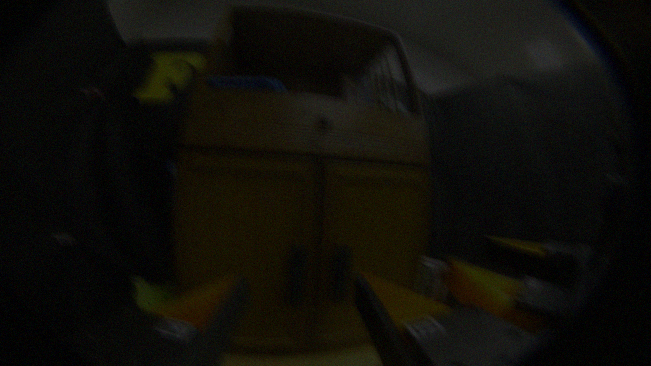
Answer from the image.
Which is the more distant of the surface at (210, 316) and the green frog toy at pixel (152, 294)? The green frog toy at pixel (152, 294).
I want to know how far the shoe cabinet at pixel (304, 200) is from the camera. Approximately 40.2cm.
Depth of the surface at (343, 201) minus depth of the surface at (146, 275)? Approximately -15.7cm.
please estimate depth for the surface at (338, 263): Approximately 39.7cm.
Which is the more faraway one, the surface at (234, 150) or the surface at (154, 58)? The surface at (154, 58).
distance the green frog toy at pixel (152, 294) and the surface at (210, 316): Approximately 51.6cm.
